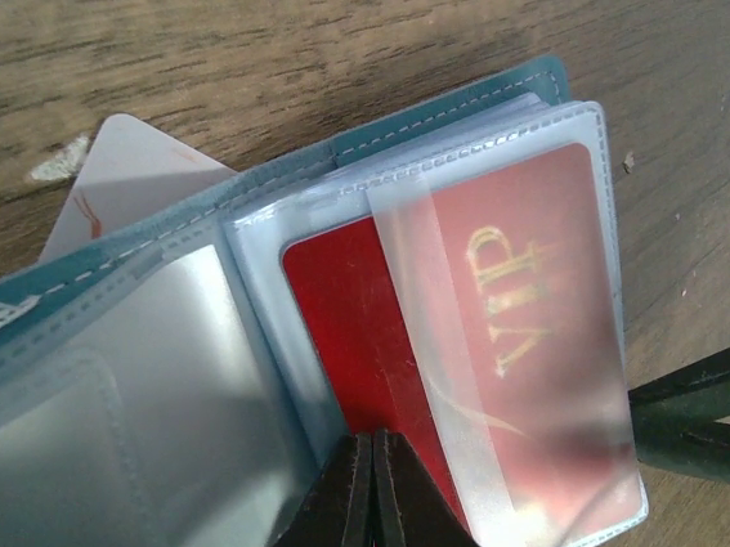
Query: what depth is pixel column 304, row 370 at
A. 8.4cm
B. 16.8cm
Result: A.
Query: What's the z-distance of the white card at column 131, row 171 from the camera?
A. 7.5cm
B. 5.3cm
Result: A.
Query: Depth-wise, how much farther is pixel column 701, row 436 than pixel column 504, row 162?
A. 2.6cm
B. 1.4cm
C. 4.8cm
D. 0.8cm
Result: A.
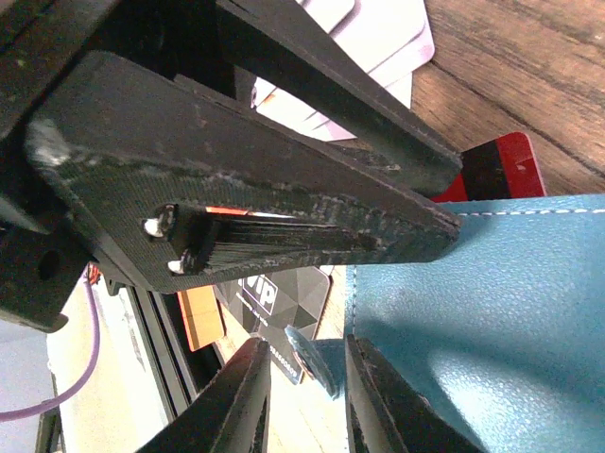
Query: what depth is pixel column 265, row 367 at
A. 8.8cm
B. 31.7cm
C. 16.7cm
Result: A.
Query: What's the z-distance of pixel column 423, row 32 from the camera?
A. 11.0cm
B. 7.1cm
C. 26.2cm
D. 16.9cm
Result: A.
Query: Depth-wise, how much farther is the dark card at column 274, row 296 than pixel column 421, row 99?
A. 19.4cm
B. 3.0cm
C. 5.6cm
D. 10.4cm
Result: C.
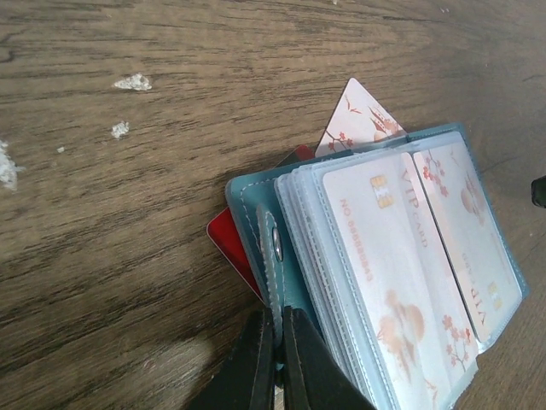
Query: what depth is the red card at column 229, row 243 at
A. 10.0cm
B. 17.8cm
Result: A.
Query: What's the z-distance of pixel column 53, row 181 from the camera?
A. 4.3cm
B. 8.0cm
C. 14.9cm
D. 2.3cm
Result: B.
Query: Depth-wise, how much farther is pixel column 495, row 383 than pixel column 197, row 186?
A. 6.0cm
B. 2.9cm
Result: A.
